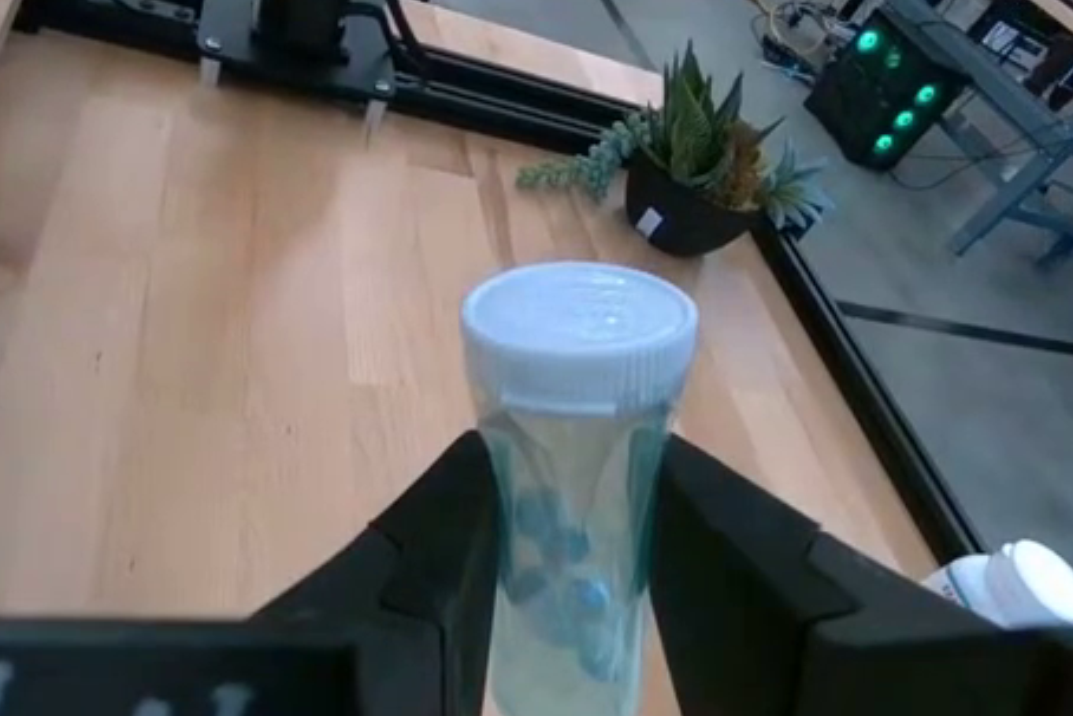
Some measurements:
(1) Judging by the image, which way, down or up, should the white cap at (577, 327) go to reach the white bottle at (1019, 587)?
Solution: down
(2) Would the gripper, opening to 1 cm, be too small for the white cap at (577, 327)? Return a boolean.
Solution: True
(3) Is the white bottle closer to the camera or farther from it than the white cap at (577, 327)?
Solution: farther
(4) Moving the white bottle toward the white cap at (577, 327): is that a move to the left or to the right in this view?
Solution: left
